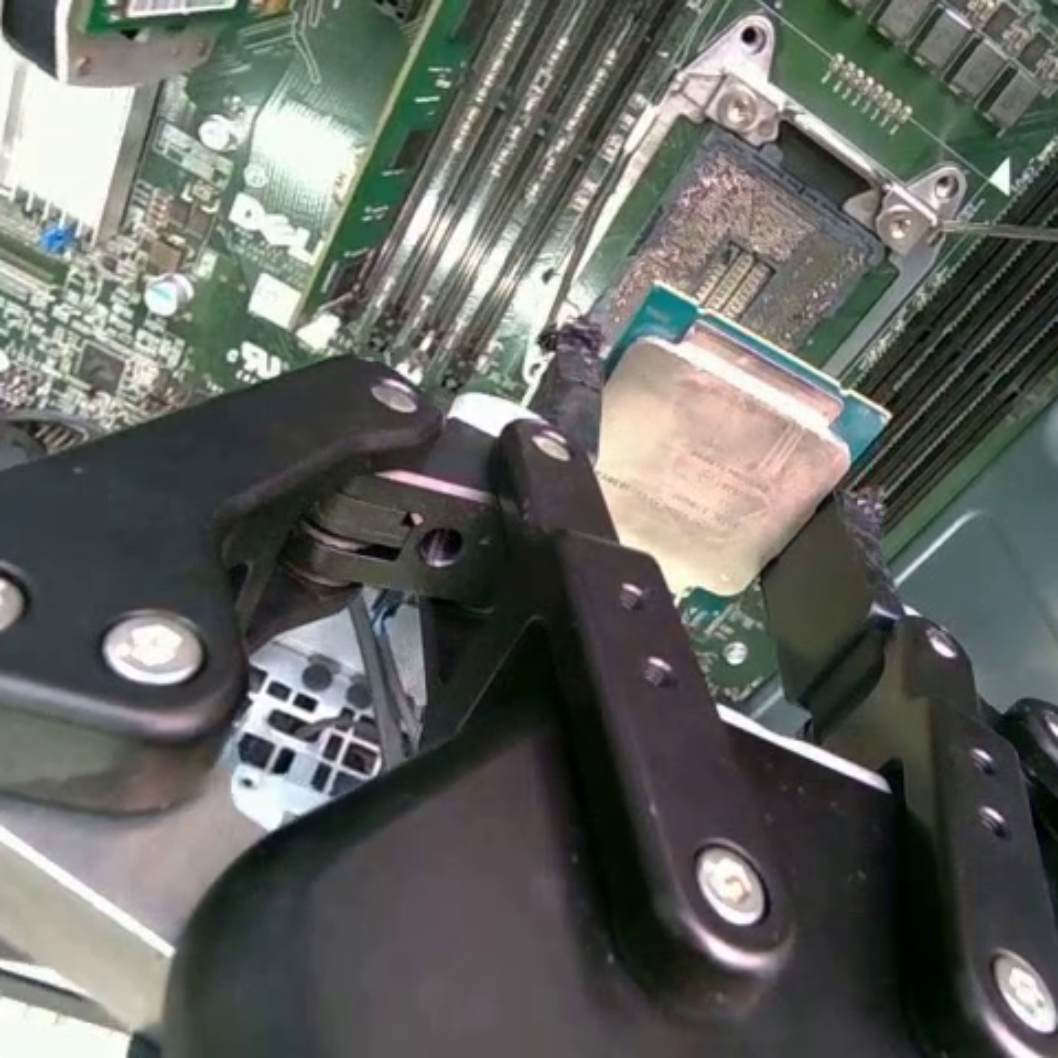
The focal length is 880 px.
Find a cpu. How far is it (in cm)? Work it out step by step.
Position in the image: (724, 468)
Opposite edges: (602, 393), (808, 516)
Apparent span = √((808 - 602)² + (516 - 393)²) = 240 px
Real span ≈ 4.2 cm
Distance from the camera = focal length · real span / apparent span = 880 · 4.2 / 240 = 15.4 cm
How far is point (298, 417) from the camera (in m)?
0.09
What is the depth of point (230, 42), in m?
0.19
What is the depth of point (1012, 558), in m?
0.22
